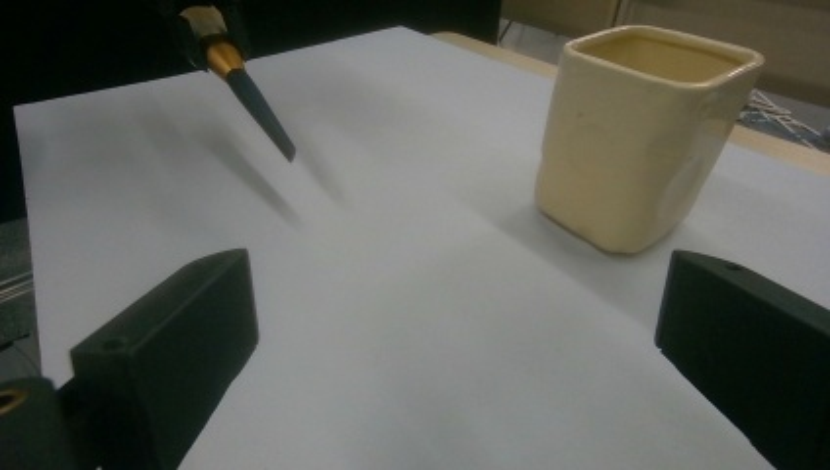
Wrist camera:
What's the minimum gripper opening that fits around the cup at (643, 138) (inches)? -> about 3.8 inches
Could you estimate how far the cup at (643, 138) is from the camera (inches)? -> about 8.2 inches
